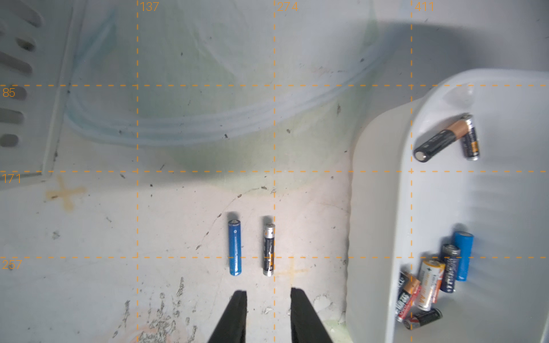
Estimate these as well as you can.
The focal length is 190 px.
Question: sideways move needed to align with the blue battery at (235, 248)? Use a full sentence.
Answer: The left/right displacement of the blue battery at (235, 248) relative to the tool tip is 2.8 centimeters left.

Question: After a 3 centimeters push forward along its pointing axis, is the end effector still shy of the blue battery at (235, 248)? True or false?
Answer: true

